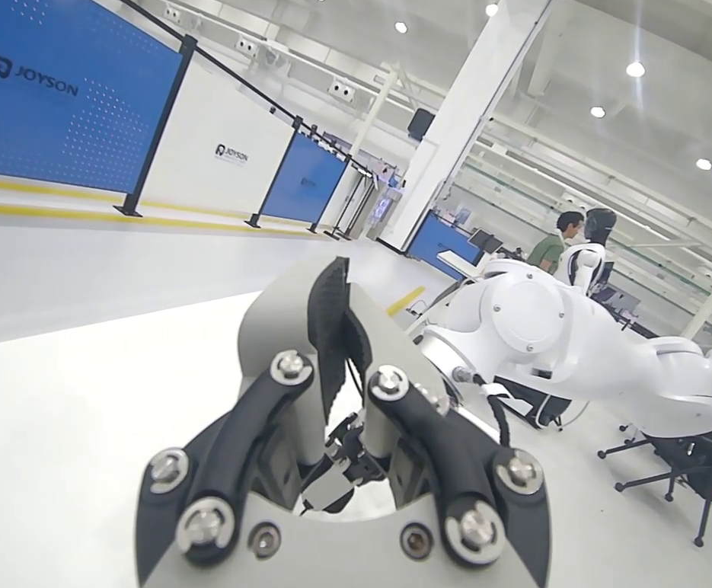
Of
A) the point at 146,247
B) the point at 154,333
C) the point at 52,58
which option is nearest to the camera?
the point at 154,333

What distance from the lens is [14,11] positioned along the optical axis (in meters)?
1.262

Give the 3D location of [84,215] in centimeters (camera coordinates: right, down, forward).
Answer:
(-153.1, -44.0, 193.6)

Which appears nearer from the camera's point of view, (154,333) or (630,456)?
(154,333)

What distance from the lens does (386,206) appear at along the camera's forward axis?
16.455 ft

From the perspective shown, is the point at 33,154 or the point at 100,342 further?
the point at 33,154

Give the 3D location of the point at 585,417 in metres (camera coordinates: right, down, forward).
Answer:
(1.947, 1.052, 3.123)

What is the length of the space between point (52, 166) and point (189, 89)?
93.5 centimetres

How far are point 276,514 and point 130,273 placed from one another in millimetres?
1982

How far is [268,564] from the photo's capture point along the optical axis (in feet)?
0.183

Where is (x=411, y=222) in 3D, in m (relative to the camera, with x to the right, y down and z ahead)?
(0.710, -0.918, 4.647)

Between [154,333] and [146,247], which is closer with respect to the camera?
[154,333]

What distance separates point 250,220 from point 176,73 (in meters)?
1.556

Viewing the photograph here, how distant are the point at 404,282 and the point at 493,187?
2.819 m

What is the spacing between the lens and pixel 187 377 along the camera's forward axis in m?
0.435

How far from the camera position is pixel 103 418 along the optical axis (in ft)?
1.069

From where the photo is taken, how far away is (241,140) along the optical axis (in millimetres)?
2812

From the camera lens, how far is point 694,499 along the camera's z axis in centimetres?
255.7

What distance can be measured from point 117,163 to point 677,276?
6.674 metres

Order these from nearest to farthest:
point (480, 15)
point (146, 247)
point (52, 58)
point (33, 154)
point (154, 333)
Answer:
1. point (154, 333)
2. point (52, 58)
3. point (33, 154)
4. point (146, 247)
5. point (480, 15)

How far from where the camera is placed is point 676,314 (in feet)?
16.770

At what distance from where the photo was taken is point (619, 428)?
10.693 ft

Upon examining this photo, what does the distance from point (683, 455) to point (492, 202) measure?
14.394ft
